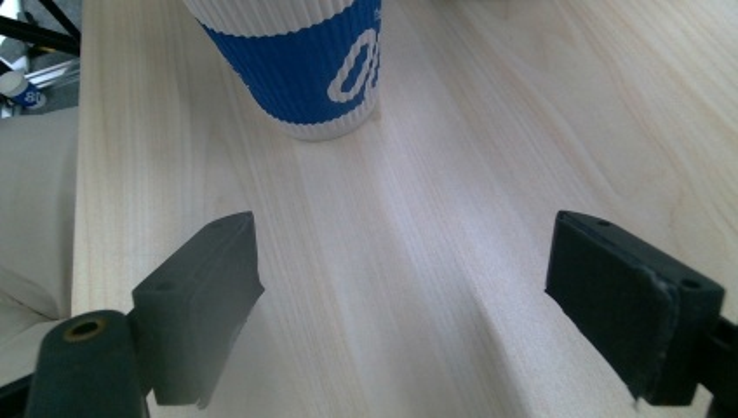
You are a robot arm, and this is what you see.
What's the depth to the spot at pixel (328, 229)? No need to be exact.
I'd say 16 centimeters.

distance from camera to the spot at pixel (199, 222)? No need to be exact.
Roughly 17 centimeters from the viewpoint.

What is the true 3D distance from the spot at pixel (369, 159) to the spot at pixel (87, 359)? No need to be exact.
Just about 14 centimeters.

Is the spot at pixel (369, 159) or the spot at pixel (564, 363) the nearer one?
Looks like the spot at pixel (564, 363).

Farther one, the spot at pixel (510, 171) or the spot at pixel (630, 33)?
The more distant is the spot at pixel (630, 33).

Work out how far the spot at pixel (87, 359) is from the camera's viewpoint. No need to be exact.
5 centimeters, roughly.

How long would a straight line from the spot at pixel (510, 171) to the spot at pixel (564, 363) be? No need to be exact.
Looks like 8 centimeters.

